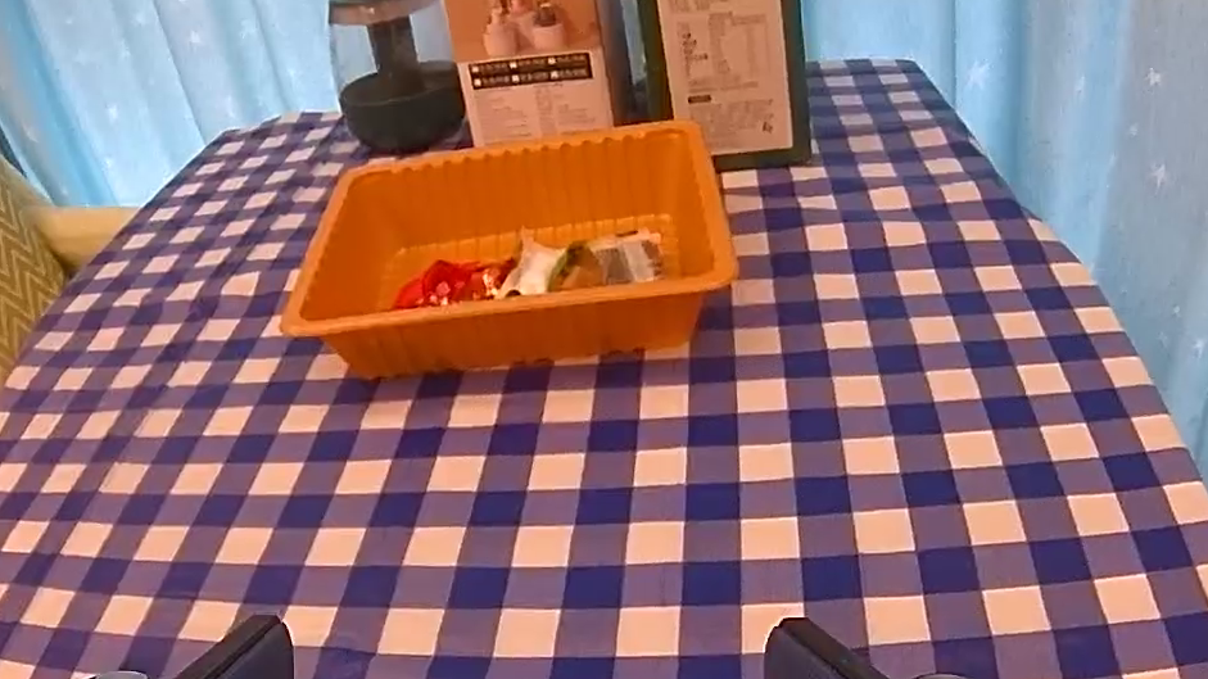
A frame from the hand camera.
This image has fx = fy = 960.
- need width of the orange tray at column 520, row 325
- 0.279 meters.
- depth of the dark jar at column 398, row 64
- 0.907 meters.
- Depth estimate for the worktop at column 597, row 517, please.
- 0.491 meters.
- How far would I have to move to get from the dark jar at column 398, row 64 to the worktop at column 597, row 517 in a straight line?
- 0.596 meters.
